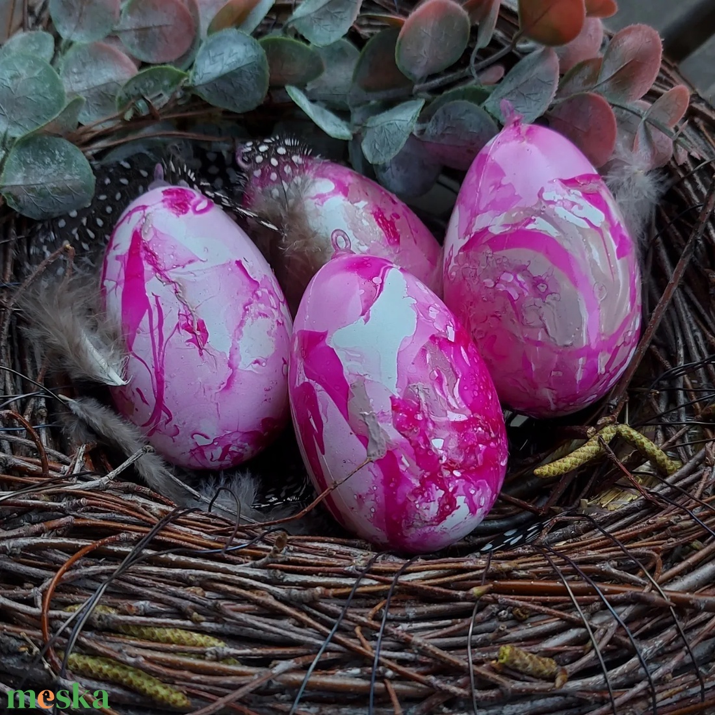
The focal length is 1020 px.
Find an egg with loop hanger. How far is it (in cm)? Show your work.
Location: (543, 273)
Edges: (513, 116), (569, 413)
Span in pixels = sqrt((569 - 513)^2 + (413 - 116)^2) = 302 px
Actual span: about 6.2 cm
Distance = focal length * actual span / span in pixels = 1020 * 6.2 / 302 = 20.9 cm
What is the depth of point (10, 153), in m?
0.216
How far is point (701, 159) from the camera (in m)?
0.241
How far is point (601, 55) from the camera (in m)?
0.234
